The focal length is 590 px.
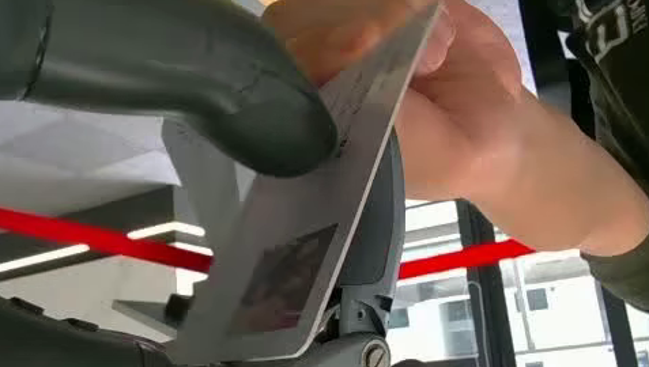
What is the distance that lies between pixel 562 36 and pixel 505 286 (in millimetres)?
2697

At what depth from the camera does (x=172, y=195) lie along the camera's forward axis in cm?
325.8

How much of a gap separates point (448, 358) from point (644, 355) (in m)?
1.046

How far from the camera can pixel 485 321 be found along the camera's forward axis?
3306 mm

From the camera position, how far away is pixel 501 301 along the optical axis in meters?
3.317

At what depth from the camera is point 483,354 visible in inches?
128.89

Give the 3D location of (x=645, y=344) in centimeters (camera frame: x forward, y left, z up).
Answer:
(303.7, -171.2, -86.0)

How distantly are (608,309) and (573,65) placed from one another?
8.692 ft

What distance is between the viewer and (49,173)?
9.550 feet

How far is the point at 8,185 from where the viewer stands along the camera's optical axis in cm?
300.9

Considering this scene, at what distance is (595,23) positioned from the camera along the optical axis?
0.840 meters

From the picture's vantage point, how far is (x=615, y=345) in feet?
10.081

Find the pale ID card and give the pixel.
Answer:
(297, 249)

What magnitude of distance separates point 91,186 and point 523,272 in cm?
246.8

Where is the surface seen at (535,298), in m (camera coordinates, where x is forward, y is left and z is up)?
(3.320, -1.214, -0.664)
